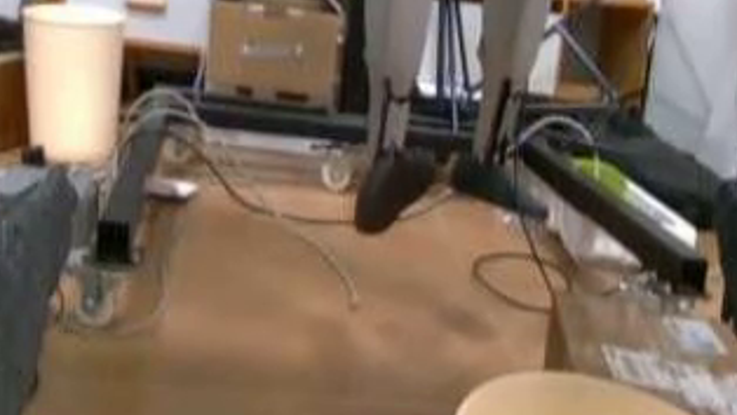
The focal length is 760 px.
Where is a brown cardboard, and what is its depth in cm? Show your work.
Position in the image: (275, 43)
Edge pixels: (213, 41), (339, 54)
Size in pixels = √((339 - 213)² + (54 - 41)²) = 127 px
Actual size ≈ 35.5 cm
Depth = focal length × actual size / size in pixels = 760 × 35.5 / 127 = 212.4 cm
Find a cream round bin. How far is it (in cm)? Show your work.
Position in the image: (71, 41)
Edge pixels: (29, 84), (118, 84)
Size in pixels = 118 - 29 = 89 px
Actual size ≈ 21.0 cm
Depth = focal length × actual size / size in pixels = 760 × 21.0 / 89 = 179.3 cm
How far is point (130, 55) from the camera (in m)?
2.34
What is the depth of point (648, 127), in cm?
237.0
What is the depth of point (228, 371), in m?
1.17
